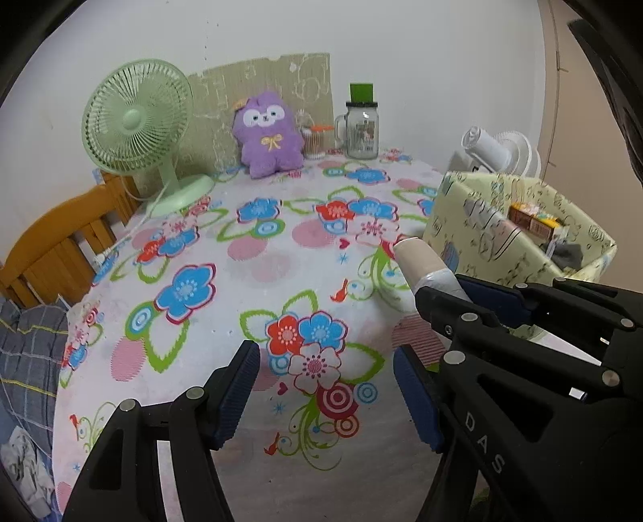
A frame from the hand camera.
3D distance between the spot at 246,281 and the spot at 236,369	18.1 centimetres.
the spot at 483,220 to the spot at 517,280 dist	5.4 centimetres.
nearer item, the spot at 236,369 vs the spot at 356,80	The spot at 236,369.
